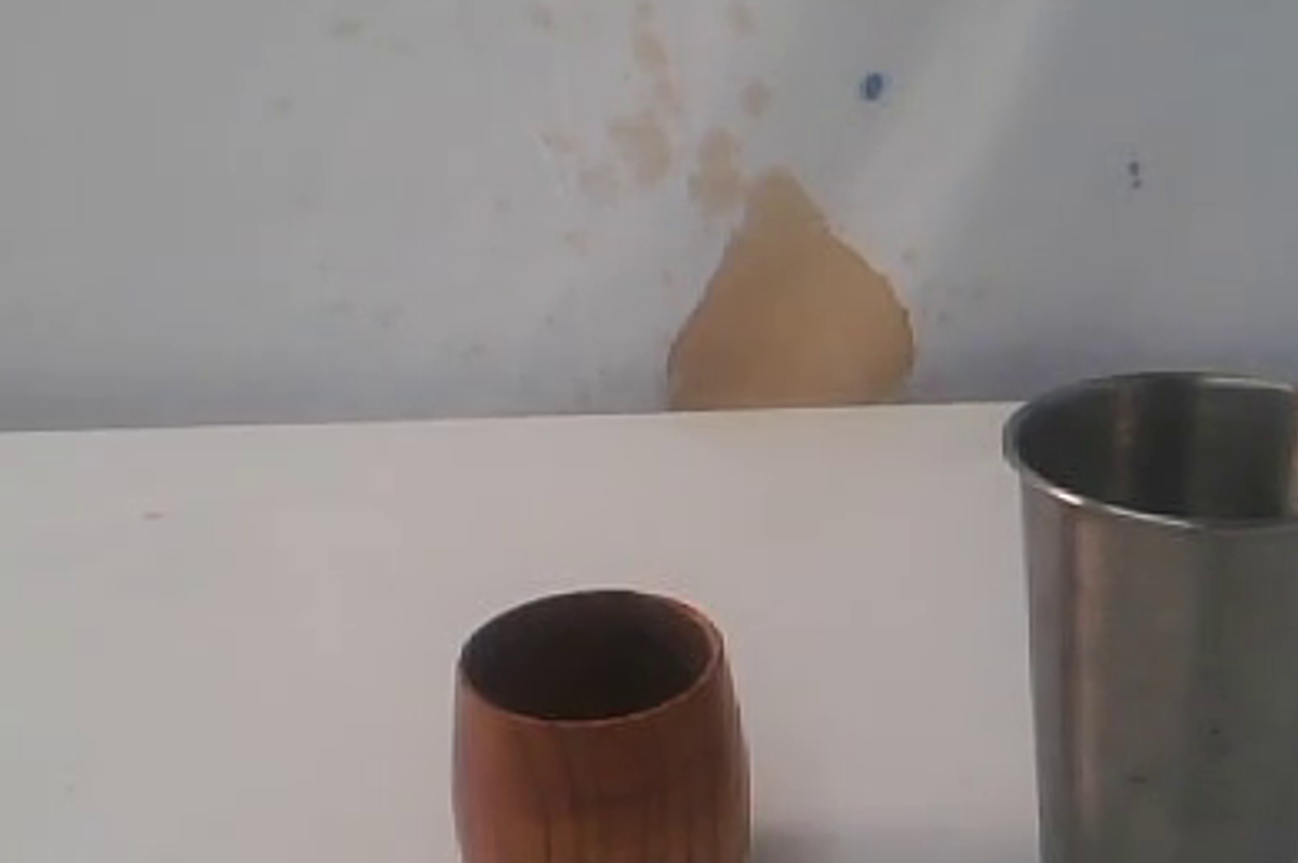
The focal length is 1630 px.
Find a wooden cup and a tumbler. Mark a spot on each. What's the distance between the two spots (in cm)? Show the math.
Wooden cup: at (592, 751), depth ≈ 38.3 cm
Tumbler: at (1196, 652), depth ≈ 35.7 cm
Offset in the image plane ≈ 13.4 cm
Depth offset = 38.3 − 35.7 = 2.6 cm
Total distance = √(offset in the image plane² + depth offset²) = √(13.4² + 2.6²) = 13.6 cm
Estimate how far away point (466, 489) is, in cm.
71.0
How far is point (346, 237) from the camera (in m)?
0.773
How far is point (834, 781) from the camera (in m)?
0.481
